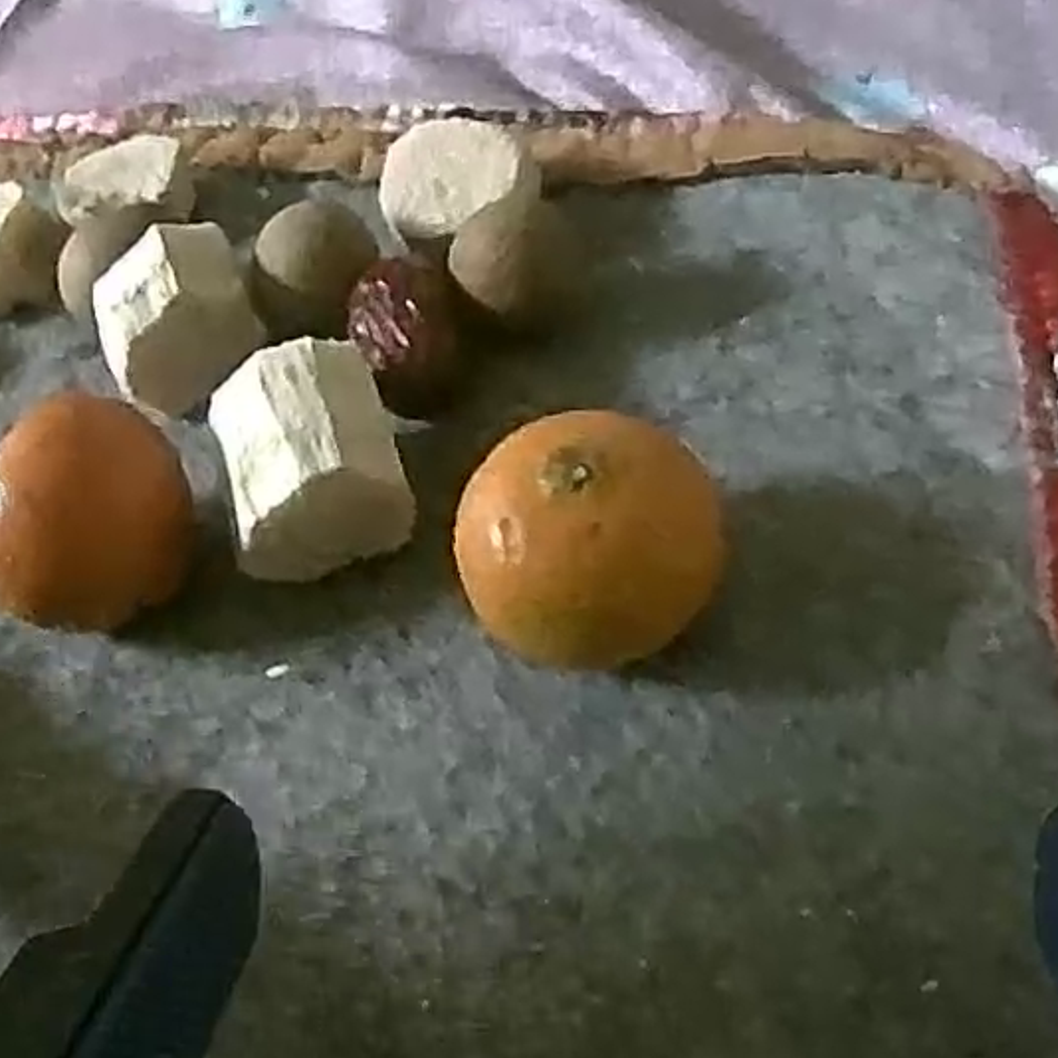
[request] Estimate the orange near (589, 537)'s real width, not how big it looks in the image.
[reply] 1.3in
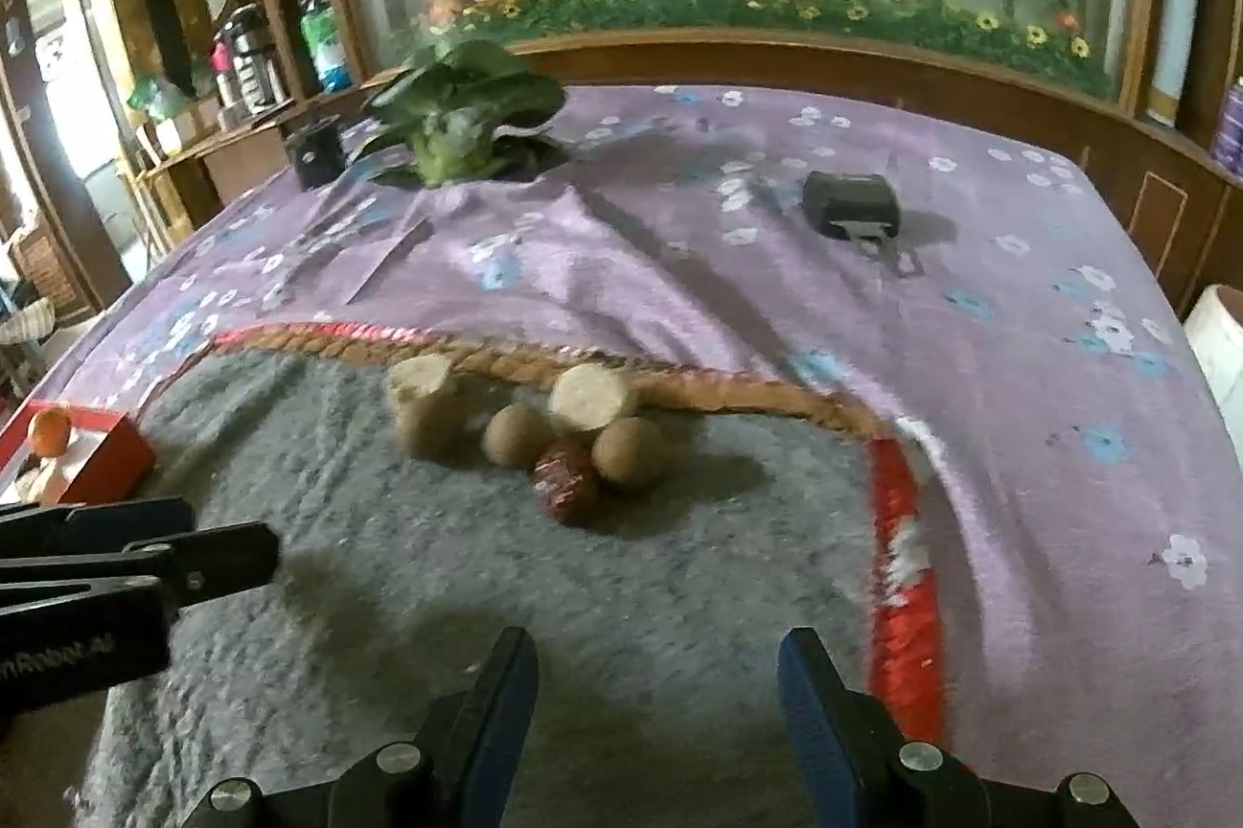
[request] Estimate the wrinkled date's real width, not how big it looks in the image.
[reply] 0.8in
